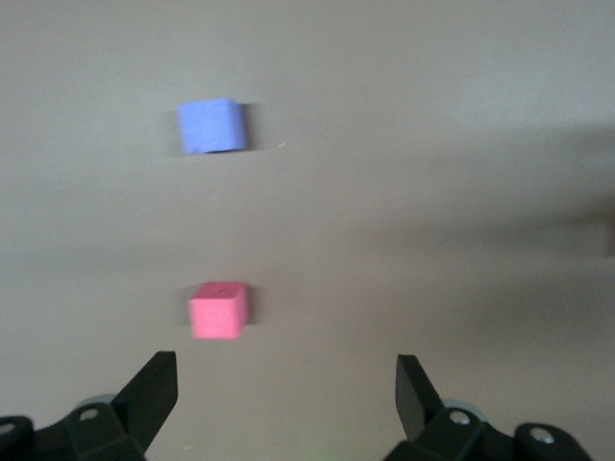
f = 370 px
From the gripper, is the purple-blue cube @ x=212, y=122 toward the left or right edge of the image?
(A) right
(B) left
(B)

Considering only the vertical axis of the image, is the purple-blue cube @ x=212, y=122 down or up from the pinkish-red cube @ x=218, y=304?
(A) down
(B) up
(B)

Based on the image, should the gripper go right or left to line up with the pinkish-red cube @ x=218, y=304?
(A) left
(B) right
(A)

